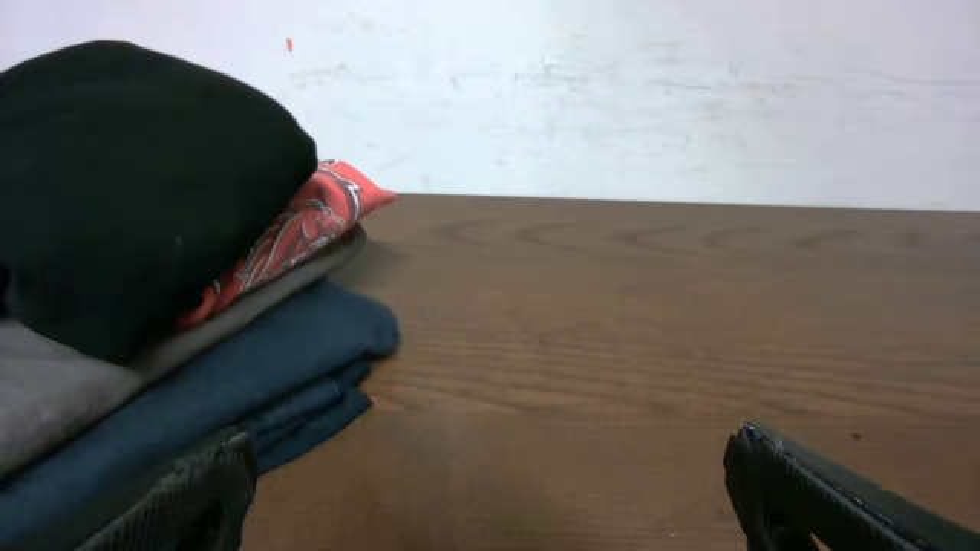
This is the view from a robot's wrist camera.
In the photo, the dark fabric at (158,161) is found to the left of the gripper.
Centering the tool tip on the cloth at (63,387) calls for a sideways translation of 17 centimeters left.
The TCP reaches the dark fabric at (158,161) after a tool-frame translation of 15 centimeters left, 2 centimeters up and 15 centimeters forward.
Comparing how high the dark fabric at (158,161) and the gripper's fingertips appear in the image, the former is higher.
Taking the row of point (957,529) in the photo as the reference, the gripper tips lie above it.
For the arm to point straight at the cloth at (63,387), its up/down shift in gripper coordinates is 6 centimeters down.
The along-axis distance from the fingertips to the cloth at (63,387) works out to 9 centimeters.
